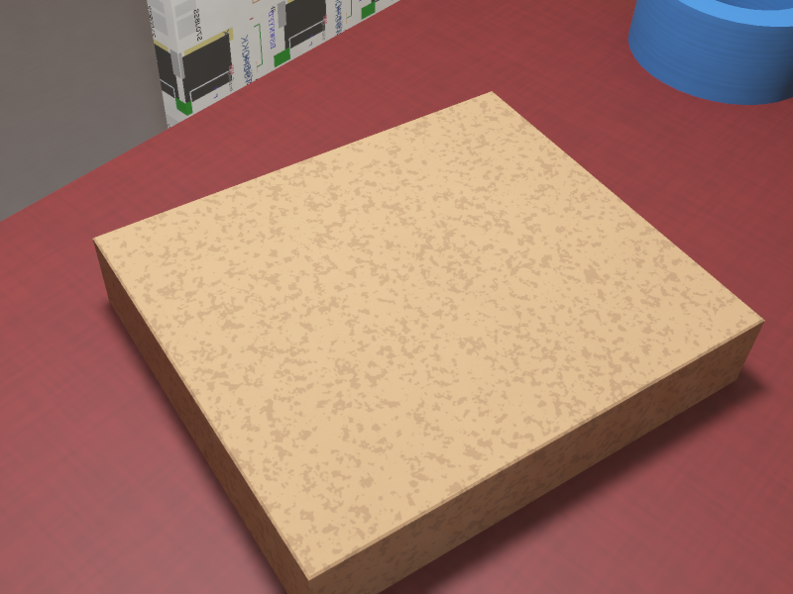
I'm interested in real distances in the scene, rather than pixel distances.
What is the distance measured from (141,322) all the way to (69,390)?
45 millimetres

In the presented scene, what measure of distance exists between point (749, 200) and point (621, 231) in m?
0.11

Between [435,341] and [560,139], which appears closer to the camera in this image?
[435,341]

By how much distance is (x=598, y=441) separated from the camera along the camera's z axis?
34.4 cm

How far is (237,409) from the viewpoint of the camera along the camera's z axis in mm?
323

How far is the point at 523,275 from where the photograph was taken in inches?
14.62

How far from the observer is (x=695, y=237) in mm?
447

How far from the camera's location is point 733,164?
0.48m

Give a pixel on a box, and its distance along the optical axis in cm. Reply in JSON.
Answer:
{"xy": [415, 338], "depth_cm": 34.7}

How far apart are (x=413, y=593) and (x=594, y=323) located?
118mm

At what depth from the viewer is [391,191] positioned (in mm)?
402

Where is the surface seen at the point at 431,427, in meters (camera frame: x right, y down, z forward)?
(0.012, 0.044, 0.321)

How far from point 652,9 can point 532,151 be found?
15.4 cm

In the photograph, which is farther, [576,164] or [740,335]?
[576,164]

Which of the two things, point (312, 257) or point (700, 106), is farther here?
point (700, 106)

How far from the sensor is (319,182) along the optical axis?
40.4 centimetres

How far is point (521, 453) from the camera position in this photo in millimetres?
315

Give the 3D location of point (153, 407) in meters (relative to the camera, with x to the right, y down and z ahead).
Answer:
(-0.094, 0.042, 0.368)
